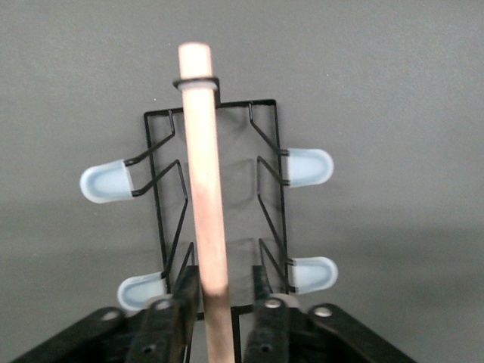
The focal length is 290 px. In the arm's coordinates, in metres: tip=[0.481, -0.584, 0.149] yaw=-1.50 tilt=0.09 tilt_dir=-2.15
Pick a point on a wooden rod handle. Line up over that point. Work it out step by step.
Wooden rod handle: at (193, 54)
Going straight down, the gripper lands at: (225, 295)
Gap right in the picture ≈ -0.010 m
Gap up in the picture ≈ 0.123 m
Picture right, in the arm's axes = (cos(yaw), sin(yaw)) = (cos(-1.50), sin(-1.50)) = (0.071, -0.997)
Picture up, in the arm's axes = (-sin(yaw), cos(yaw)) = (0.997, 0.071)
Move = gap right × picture right + gap up × picture up = -0.010 × (0.071, -0.997) + 0.123 × (0.997, 0.071) = (0.122, 0.019) m
New position = tip + move = (0.481, -0.584) + (0.122, 0.019) = (0.603, -0.565) m
Length of the move = √(0.122² + 0.019²) = 0.123 m
Lined up before the move (within 0.02 m)? 0.123 ≥ 0.02, so no
